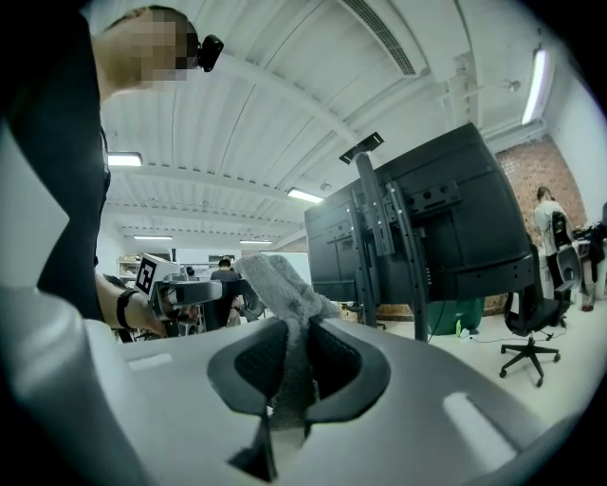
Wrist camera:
Input: does pixel (378, 176) sit further than 3.3 feet away from the lens
(yes/no)
Output: No.
Input: is the camera less than 4 feet away from pixel (215, 202)
(yes/no)
Output: No.
Input: How far back from the lens is pixel (263, 299)? Reply in plain English.
Output: Pixel (263, 299) appears at a camera distance of 0.3 feet.
Input: Of the two, pixel (177, 179) and pixel (386, 315), which is closest to the camera? Reply in plain English.
Output: Between pixel (177, 179) and pixel (386, 315), the lens is nearest to pixel (177, 179).
Input: pixel (171, 237) vs pixel (298, 170), which is further away
Reply in plain English.
Output: Ranking pixel (171, 237) and pixel (298, 170) by depth, the farther comes out as pixel (171, 237).
Input: Give me the direct distance from pixel (378, 176) to pixel (215, 202). Reply in plain English.
Output: Pixel (215, 202) lies at a distance from pixel (378, 176) of about 10.8 feet.
